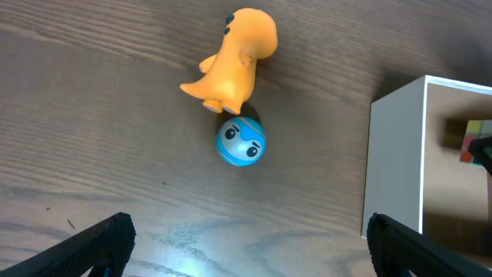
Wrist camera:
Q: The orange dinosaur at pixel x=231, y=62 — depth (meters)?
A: About 0.284 meters.
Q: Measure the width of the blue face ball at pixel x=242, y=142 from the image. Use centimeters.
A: About 5.6 centimeters.
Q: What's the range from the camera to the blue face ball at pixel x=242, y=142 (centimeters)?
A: About 27.1 centimeters.
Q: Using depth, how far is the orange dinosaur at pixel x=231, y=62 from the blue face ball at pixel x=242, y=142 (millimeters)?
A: About 93 millimeters.
